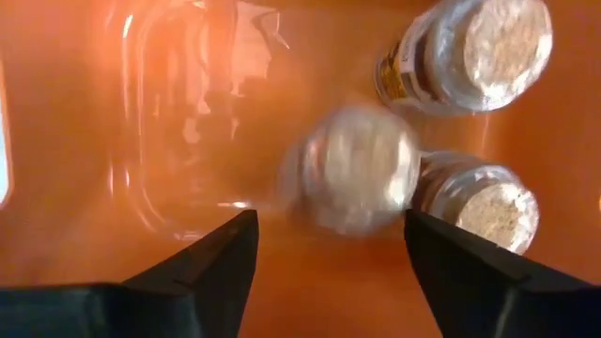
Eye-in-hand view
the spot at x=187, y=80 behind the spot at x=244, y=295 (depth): 5 cm
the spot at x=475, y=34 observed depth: 10 cm
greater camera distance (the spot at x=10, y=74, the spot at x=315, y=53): The spot at x=315, y=53
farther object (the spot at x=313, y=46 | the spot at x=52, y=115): The spot at x=313, y=46
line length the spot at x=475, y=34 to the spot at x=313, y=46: 7 cm
